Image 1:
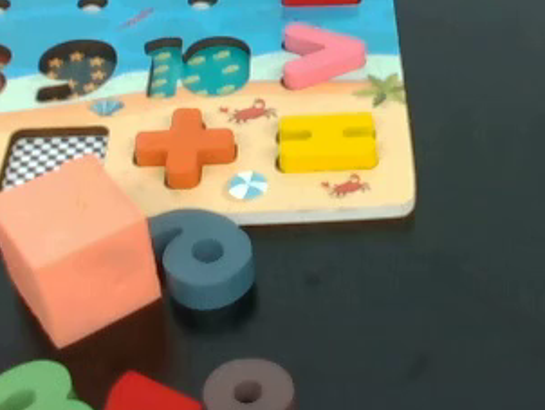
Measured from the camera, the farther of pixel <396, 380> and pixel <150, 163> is pixel <150, 163>.
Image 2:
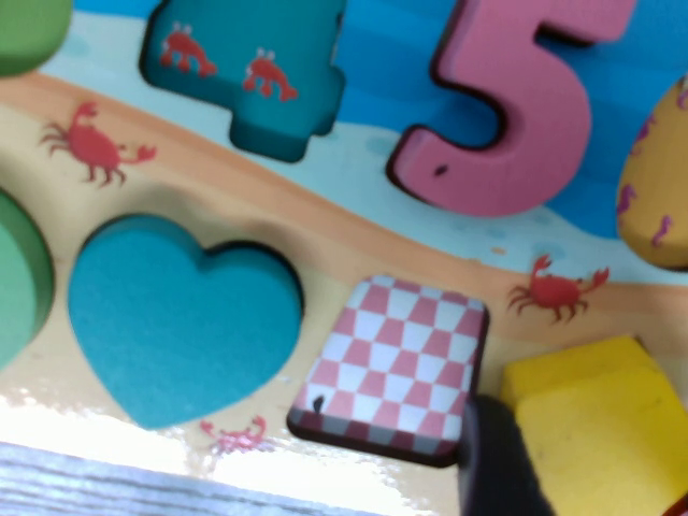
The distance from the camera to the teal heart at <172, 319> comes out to 4 inches.
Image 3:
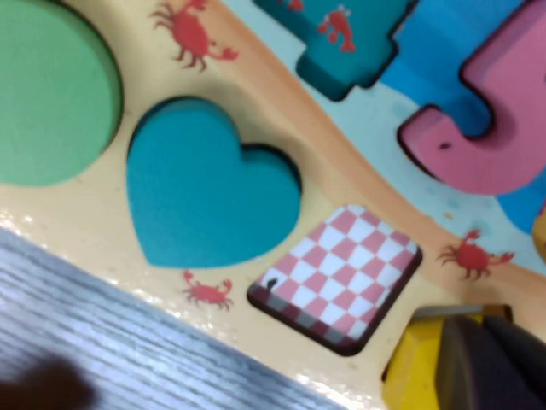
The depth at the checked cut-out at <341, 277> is 5 inches.
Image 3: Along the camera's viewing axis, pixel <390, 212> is 4 inches out.
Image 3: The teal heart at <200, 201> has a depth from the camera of 4 inches.
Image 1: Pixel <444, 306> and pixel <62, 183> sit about 4 inches from each other.
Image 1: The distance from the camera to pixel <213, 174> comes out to 13 inches.
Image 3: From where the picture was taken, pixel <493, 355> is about 4 inches away.
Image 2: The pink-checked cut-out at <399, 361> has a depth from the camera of 4 inches.
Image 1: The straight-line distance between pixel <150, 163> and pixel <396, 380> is 4 inches.
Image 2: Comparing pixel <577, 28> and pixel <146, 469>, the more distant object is pixel <146, 469>.
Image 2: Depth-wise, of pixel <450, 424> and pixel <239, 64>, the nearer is pixel <239, 64>.
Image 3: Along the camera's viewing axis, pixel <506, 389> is 3 inches out.
